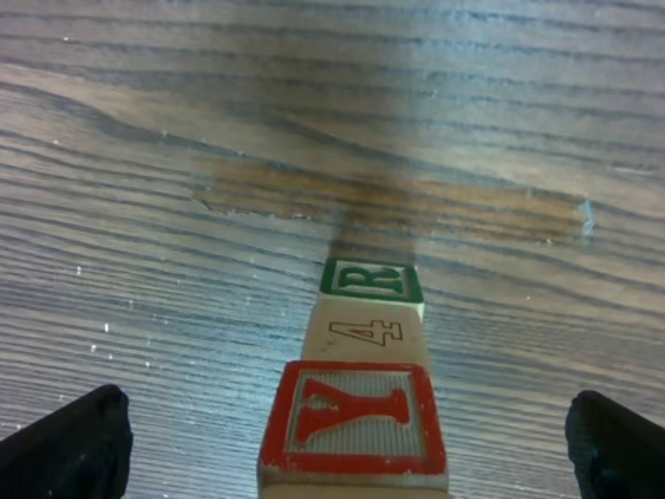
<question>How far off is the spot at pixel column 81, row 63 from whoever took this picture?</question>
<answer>13.8 cm or so.</answer>
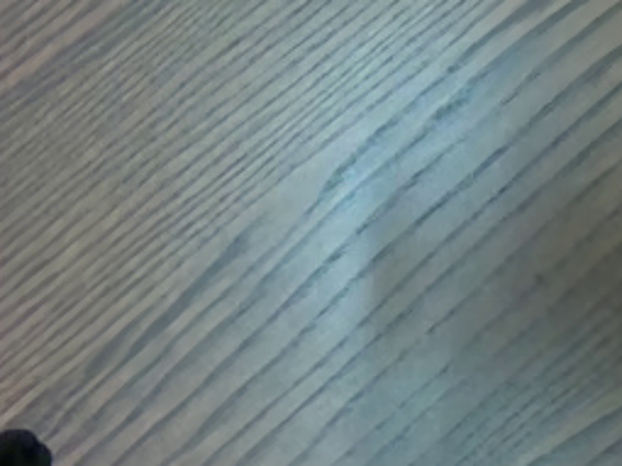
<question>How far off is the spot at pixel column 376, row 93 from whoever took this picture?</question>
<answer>26.8 cm or so.</answer>
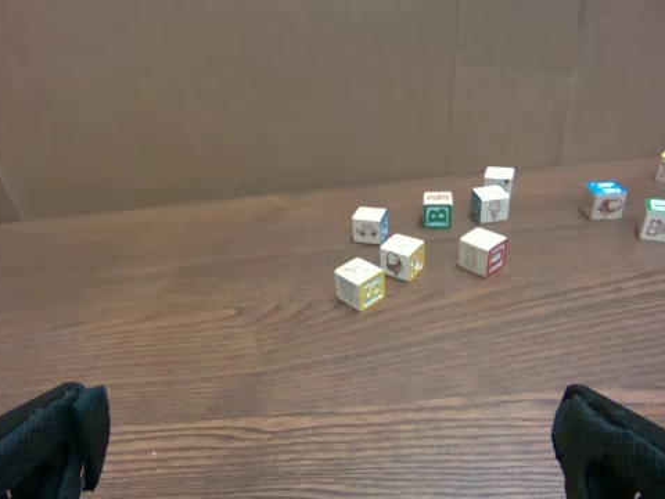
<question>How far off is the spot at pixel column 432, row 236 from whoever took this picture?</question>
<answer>48.2 cm or so.</answer>
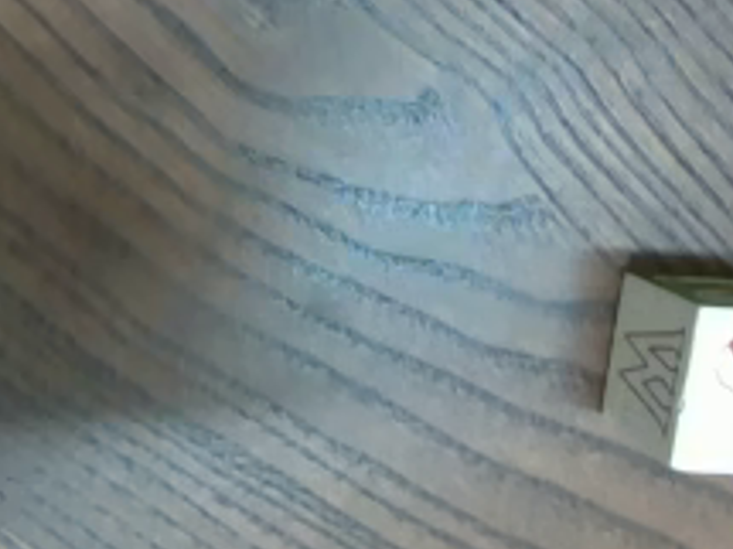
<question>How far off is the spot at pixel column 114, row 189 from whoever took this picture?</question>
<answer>20.4 cm or so.</answer>
